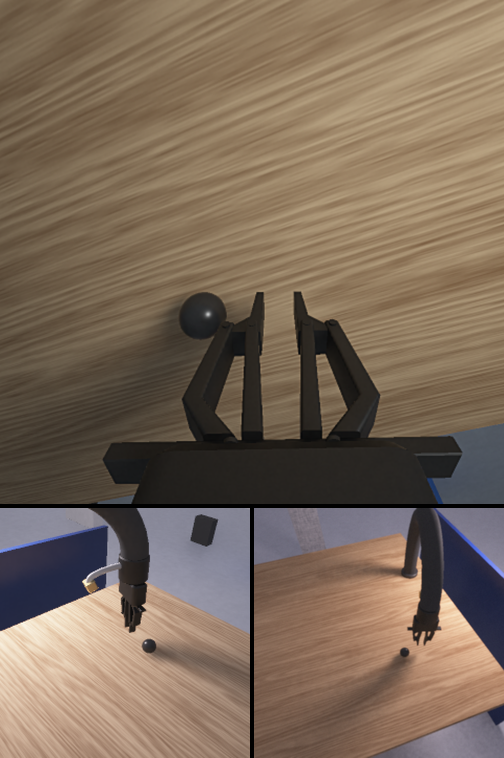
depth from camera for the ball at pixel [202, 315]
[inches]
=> approx. 7.7 inches
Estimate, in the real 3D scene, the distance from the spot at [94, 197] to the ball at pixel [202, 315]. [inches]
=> approx. 4.8 inches
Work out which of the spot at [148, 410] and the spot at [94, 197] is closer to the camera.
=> the spot at [94, 197]
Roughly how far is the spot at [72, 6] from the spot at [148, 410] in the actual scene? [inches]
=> approx. 14.7 inches
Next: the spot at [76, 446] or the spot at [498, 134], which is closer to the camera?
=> the spot at [498, 134]
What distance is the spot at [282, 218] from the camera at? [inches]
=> approx. 7.5 inches
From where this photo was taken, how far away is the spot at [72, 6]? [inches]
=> approx. 5.9 inches
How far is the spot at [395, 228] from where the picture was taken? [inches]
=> approx. 7.2 inches
